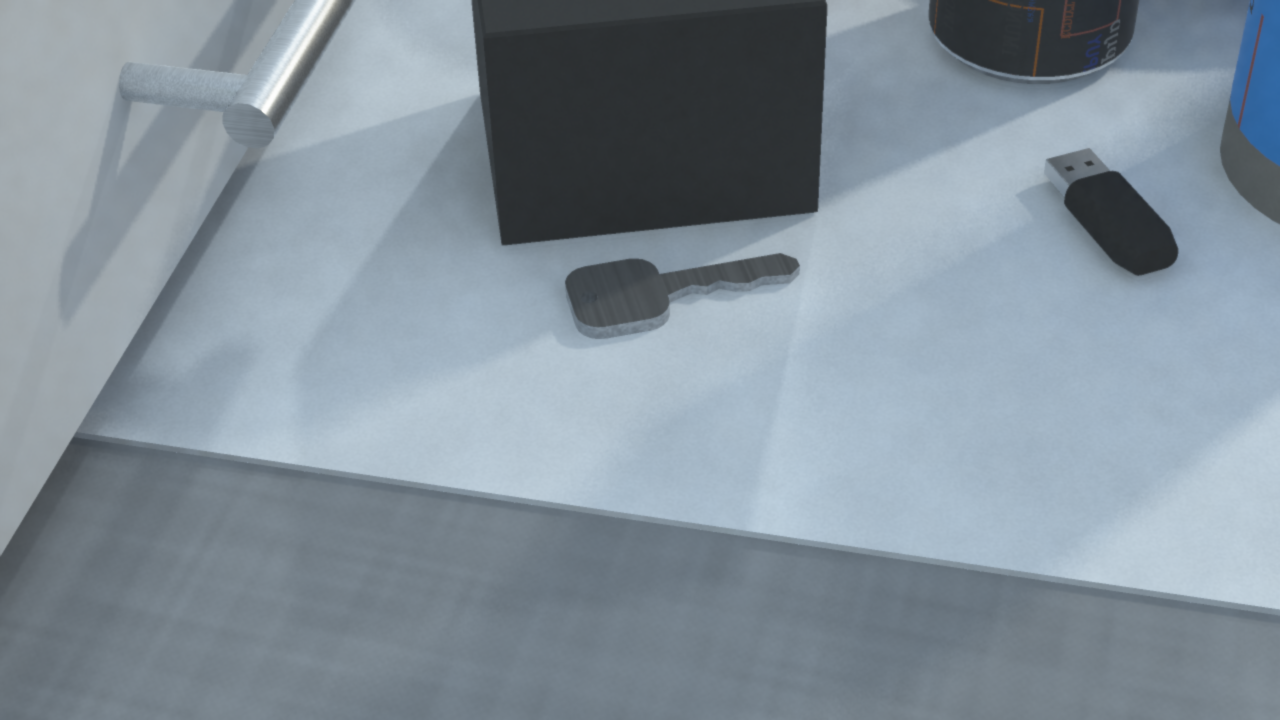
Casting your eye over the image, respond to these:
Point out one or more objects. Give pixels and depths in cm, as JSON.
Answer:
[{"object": "key", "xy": [651, 293], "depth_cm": 45.6}]

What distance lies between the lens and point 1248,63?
46.8 centimetres

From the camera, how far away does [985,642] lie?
0.387 metres

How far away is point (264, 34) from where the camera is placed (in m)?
0.484

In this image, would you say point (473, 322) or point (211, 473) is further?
point (473, 322)

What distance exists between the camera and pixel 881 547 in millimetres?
403

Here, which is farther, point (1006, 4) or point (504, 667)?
point (1006, 4)

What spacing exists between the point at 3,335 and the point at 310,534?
0.073 meters

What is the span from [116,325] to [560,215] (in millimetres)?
105

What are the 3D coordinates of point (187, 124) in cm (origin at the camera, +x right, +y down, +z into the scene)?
(-10.0, -5.2, 44.7)

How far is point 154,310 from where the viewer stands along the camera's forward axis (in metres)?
0.461

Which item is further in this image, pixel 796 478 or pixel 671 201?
pixel 671 201

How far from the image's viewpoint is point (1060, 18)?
50.0cm

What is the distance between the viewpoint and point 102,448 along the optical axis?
1.413 feet

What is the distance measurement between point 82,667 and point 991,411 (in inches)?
7.55

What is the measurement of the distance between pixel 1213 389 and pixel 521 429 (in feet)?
0.485

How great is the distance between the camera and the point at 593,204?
1.540 feet

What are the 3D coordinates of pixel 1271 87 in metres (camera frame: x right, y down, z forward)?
(0.143, -0.062, 0.459)
